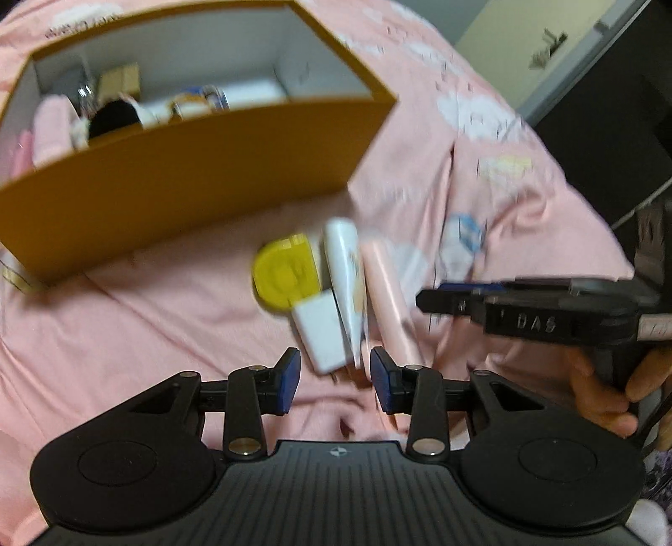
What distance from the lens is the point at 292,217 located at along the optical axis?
0.273 m

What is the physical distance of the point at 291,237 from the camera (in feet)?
0.819

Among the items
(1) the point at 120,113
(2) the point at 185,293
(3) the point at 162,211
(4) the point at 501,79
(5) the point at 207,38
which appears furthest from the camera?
(4) the point at 501,79

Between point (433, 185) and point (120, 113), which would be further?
point (433, 185)

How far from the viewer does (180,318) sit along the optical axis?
21.0 centimetres

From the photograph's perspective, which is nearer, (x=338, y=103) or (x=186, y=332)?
(x=338, y=103)

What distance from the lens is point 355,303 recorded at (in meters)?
0.235

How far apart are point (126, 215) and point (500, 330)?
24.0cm

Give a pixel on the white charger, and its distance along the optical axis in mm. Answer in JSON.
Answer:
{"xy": [321, 333], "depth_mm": 234}

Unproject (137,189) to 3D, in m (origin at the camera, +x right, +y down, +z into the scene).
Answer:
(-0.125, -0.057, 0.159)

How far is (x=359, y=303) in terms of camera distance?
23.7cm

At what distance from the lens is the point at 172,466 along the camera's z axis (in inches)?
1.89

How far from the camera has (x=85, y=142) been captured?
128 millimetres

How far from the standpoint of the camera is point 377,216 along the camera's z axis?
300mm

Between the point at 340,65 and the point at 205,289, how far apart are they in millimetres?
230

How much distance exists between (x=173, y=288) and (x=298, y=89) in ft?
0.848

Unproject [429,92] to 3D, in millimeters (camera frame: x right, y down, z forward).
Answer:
(135, -282, 393)

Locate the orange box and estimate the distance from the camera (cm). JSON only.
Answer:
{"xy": [176, 189], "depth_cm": 18.1}

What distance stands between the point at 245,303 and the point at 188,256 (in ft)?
0.197
